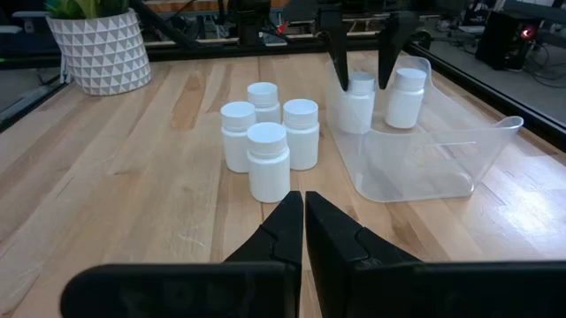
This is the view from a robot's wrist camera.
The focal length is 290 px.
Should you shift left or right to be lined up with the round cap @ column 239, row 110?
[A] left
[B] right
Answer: [A] left
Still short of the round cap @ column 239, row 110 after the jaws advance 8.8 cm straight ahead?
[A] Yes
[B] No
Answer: [A] Yes
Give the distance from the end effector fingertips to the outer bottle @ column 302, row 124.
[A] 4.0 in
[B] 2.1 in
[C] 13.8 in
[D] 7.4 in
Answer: [D] 7.4 in
